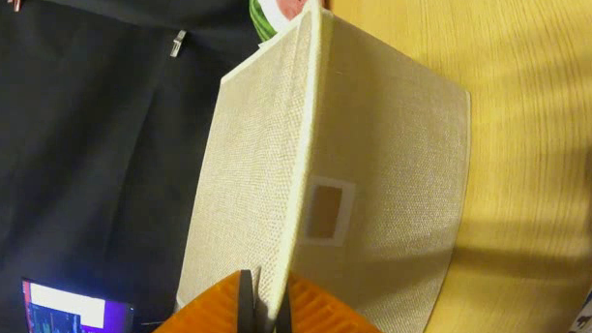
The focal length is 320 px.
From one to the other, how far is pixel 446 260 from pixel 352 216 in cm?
13.1

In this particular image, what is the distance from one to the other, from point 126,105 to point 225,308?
1.010m

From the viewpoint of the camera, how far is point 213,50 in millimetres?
1027

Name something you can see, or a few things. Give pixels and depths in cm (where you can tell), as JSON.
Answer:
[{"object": "storage box", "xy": [388, 169], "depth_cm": 18.0}, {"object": "lit screen", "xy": [74, 328], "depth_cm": 67.2}, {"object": "wooden table", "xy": [528, 53], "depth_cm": 19.6}, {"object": "dark cloth wall", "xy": [44, 151], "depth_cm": 80.3}, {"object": "cream fabric lid", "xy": [257, 169]}]

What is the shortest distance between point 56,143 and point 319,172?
40.90 inches

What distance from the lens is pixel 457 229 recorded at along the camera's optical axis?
23.7 cm

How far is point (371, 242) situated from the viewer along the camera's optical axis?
0.175 m

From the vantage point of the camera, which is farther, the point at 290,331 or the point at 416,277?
the point at 416,277

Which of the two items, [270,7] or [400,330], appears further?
[270,7]

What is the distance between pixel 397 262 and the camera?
0.626 ft

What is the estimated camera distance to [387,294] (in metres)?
0.189

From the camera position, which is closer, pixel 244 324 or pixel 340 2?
pixel 244 324

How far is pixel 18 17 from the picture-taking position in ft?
2.307

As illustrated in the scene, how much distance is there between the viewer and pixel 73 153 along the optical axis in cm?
84.8

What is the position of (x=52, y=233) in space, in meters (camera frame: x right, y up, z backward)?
(-0.803, -0.282, -0.816)

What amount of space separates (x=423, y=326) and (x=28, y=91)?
48.32 inches

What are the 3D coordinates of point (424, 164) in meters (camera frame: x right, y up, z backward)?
(0.086, 0.001, -0.201)

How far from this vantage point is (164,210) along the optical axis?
38.42 inches
